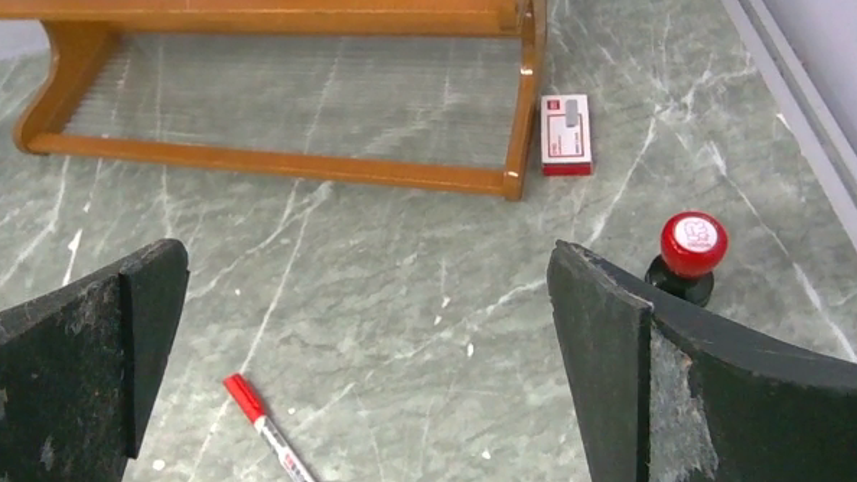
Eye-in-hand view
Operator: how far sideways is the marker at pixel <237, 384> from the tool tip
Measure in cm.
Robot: Taken left-right from the claw, the marker at pixel <237, 384> is located 10.2 cm left.
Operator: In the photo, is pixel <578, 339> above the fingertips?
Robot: No.
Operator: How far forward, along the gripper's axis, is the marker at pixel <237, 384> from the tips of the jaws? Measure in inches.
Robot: Measured along the approach axis, the fingertips are short of the marker at pixel <237, 384> by 3.5 in.
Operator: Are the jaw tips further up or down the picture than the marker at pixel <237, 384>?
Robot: The jaw tips are further up in the picture.
